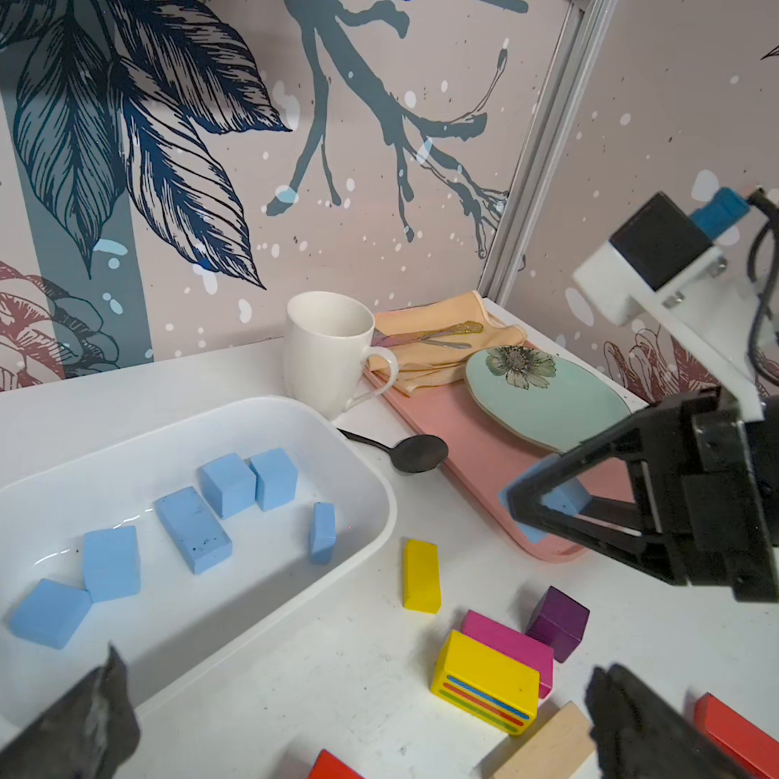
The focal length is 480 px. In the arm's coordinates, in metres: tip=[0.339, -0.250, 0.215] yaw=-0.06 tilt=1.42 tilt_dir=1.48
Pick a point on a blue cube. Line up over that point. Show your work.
Blue cube: at (53, 609)
Going straight down, the gripper lands: below the image
Gap right in the image ~ -0.148 m
Gap up in the image ~ 0.119 m
Image right, in the arm's axes = (cos(yaw), sin(yaw)) = (cos(-0.06), sin(-0.06)) = (0.998, -0.060)
Image up, in the arm's axes = (-sin(yaw), cos(yaw)) = (0.060, 0.998)
Move = gap right * image right + gap up * image up = -0.148 * (0.998, -0.060) + 0.119 * (0.060, 0.998) = (-0.141, 0.128) m
Target = tip + move = (0.339, -0.250) + (-0.141, 0.128) = (0.198, -0.122) m
Length of the move = sqrt((-0.141)**2 + 0.128**2) = 0.190 m
Lined up before the move (within 0.02 m)? 0.190 >= 0.02, so no
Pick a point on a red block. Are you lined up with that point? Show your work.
Red block: at (771, 763)
Going straight down, the gripper lands: below the image
Gap right in the image ~ 0.292 m
Gap up in the image ~ 0.072 m
Image right, in the arm's axes = (cos(yaw), sin(yaw)) = (cos(-0.06), sin(-0.06)) = (0.998, -0.060)
Image up, in the arm's axes = (-sin(yaw), cos(yaw)) = (0.060, 0.998)
Move = gap right * image right + gap up * image up = 0.292 * (0.998, -0.060) + 0.072 * (0.060, 0.998) = (0.296, 0.054) m
Target = tip + move = (0.339, -0.250) + (0.296, 0.054) = (0.635, -0.196) m
Length of the move = sqrt(0.296**2 + 0.054**2) = 0.301 m
Lined up (within 0.02 m)? 0.301 >= 0.02, so no
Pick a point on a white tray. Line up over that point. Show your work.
White tray: at (176, 630)
Going straight down, the gripper lands: below the image
Gap right in the image ~ -0.080 m
Gap up in the image ~ 0.124 m
Image right, in the arm's axes = (cos(yaw), sin(yaw)) = (cos(-0.06), sin(-0.06)) = (0.998, -0.060)
Image up, in the arm's axes = (-sin(yaw), cos(yaw)) = (0.060, 0.998)
Move = gap right * image right + gap up * image up = -0.080 * (0.998, -0.060) + 0.124 * (0.060, 0.998) = (-0.072, 0.129) m
Target = tip + move = (0.339, -0.250) + (-0.072, 0.129) = (0.267, -0.121) m
Length of the move = sqrt((-0.072)**2 + 0.129**2) = 0.148 m
Lined up before the move (within 0.02 m)? 0.148 >= 0.02, so no
